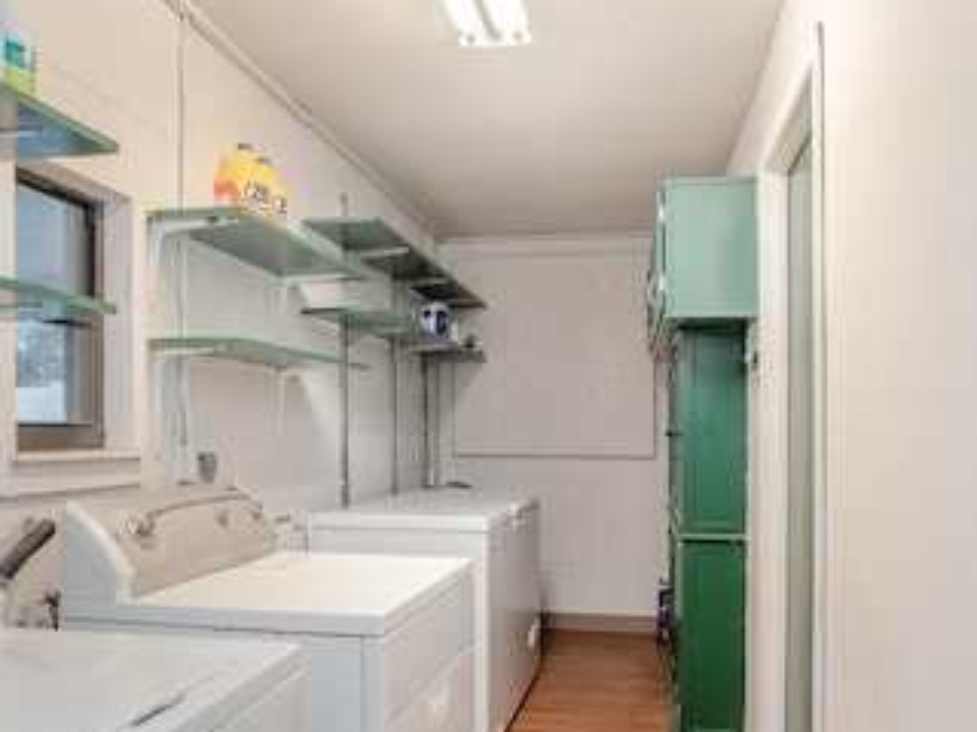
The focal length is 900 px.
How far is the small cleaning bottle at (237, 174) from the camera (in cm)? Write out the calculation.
Opposite edges: (239, 143), (239, 206)
Real size: about 18.2 cm
Size in pixels = 206 - 143 = 63 px
Depth = focal length * real size / size in pixels = 900 * 18.2 / 63 = 260.0 cm
